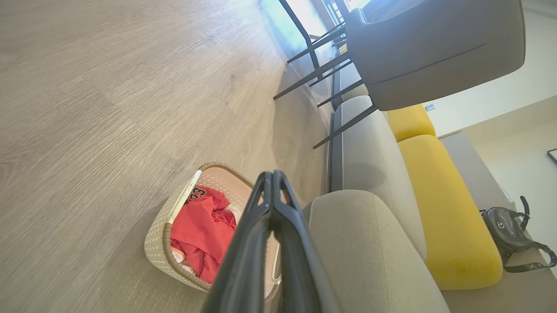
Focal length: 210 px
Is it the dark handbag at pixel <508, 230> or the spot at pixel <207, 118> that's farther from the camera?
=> the dark handbag at pixel <508, 230>
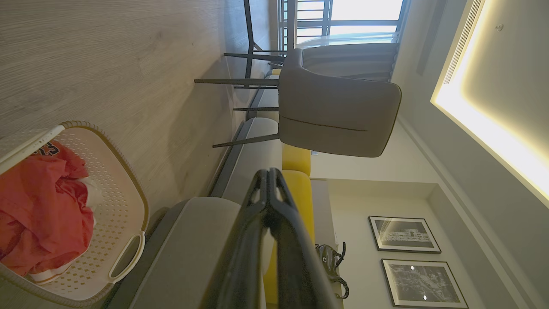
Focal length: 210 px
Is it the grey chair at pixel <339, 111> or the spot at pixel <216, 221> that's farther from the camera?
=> the grey chair at pixel <339, 111>
